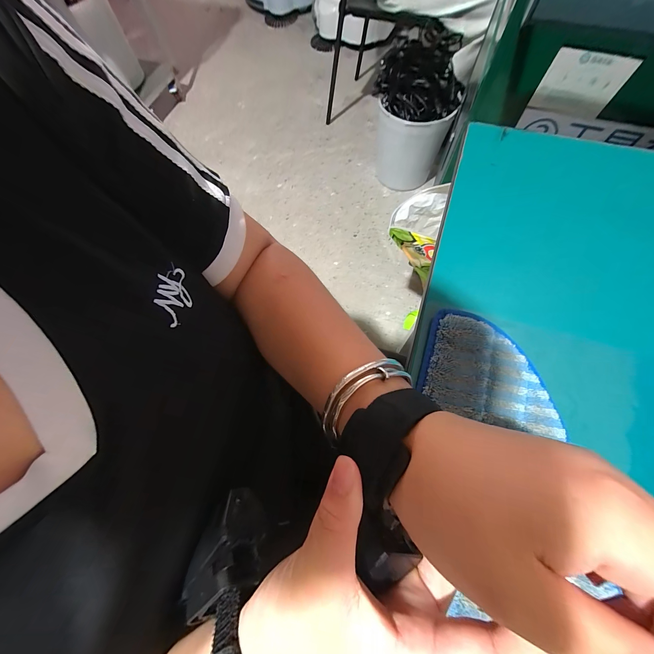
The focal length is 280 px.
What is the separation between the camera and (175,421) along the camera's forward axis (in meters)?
0.180

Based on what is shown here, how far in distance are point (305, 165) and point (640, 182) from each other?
4.051ft

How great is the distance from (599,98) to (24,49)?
2.148ft

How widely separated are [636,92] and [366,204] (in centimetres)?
87.8

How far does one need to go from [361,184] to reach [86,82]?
4.154ft

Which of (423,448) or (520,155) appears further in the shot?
(520,155)

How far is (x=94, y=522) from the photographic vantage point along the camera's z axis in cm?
13.9

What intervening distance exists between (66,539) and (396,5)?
4.886 ft

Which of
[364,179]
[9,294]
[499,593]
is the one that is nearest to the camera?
[499,593]

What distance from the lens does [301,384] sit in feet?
0.699

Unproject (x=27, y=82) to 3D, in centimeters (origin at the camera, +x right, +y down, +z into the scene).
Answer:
(-12.4, -10.1, 11.5)

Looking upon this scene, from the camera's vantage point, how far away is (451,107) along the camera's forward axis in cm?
94.2

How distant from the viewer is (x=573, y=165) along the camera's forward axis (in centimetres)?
36.7

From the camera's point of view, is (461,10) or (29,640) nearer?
(29,640)

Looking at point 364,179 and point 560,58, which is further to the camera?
point 364,179

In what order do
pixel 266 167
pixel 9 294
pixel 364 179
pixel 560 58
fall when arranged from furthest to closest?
pixel 266 167 > pixel 364 179 > pixel 560 58 > pixel 9 294

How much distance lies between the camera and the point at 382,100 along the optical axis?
988 mm

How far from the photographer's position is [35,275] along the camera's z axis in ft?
0.393

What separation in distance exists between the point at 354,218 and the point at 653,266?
0.947m

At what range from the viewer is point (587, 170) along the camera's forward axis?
0.370m

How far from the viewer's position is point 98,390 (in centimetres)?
14.3

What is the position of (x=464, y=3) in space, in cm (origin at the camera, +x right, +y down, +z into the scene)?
(43.5, -102.3, 87.6)

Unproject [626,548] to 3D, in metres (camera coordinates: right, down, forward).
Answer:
(0.082, 0.061, 0.076)
